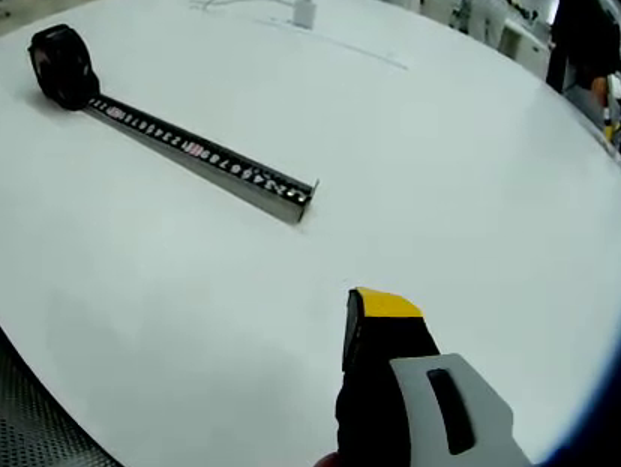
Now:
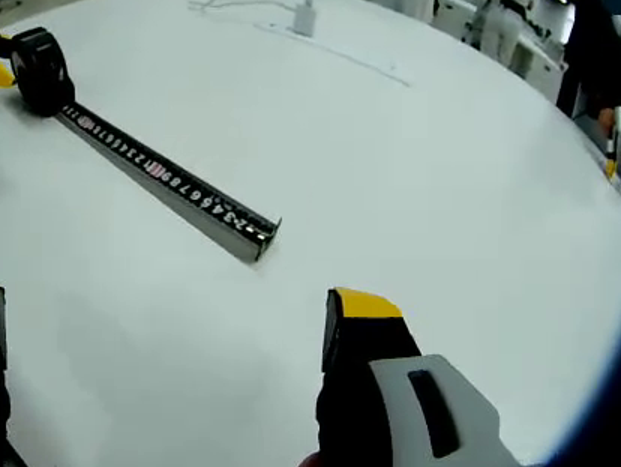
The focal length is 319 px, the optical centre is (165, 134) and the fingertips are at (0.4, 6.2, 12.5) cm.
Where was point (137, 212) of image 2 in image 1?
[177, 189]
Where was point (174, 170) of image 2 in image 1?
[212, 148]
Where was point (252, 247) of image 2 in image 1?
[295, 208]
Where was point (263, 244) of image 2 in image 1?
[304, 205]
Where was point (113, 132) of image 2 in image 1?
[145, 119]
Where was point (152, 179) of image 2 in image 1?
[191, 158]
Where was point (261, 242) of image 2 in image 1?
[302, 203]
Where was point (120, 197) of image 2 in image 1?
[159, 177]
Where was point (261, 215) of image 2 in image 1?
[298, 180]
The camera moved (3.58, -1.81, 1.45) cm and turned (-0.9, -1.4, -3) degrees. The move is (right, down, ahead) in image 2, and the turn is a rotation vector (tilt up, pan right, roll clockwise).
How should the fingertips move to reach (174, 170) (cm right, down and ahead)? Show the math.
In image 1: (212, 148)
Lens distortion: small
Corrected for the turn = (212, 148) rotated by (0.9, 1.4, 3) degrees = (219, 146)
Shift in x = 219 − 174 = 45 px
Pixels from centre = 219 − 165 = 54 px
Depth = (focal length × move right − pixels from centre × move ahead) / shift = (319 × 3.58 − 54 × 1.45) / 45 = (1142.02 − 78.3) / 45 = 1063.72 / 45 = 23.6 cm
Right of the camera = (x − centre x) × depth / focal length = (174 − 165) × 23.6 / 319 = 0.7 cm
Down from the camera = (y − centre y) × depth / focal length = (170 − 134) × 23.6 / 319 = 2.7 cm
Offset = (right, down, depth) − fingertips = (0.7, 2.7, 23.6) − (0.4, 6.2, 12.5) = (0.3, -3.5, 11.1) cm
If I closed now, would that point be between the fingertips? no
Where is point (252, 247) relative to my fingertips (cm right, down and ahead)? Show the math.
In image 1: (295, 208)
Lens distortion: too large to triangulate
Depth by eye ≈ 18.5 cm
Right of the camera ≈ 5.5 cm
Down from the camera ≈ 7.0 cm
Offset = (right, down, depth) − fingertips = (5.5, 7.0, 18.5) − (0.4, 6.2, 12.5) = (5.1, 0.8, 6.0) cm
If I closed now, would that point be between the fingertips? no
